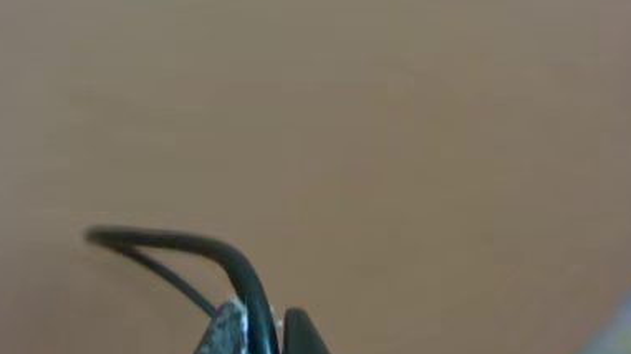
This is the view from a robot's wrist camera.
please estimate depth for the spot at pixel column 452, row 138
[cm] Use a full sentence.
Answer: The depth of the spot at pixel column 452, row 138 is 33.8 cm.
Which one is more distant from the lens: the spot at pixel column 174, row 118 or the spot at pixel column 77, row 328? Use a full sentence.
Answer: Comparing the spot at pixel column 174, row 118 with the spot at pixel column 77, row 328, the object at greater depth is the spot at pixel column 77, row 328.
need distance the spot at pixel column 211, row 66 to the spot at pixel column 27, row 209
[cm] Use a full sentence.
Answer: Measured point to point, the spot at pixel column 211, row 66 and the spot at pixel column 27, row 209 are 12.4 cm apart.
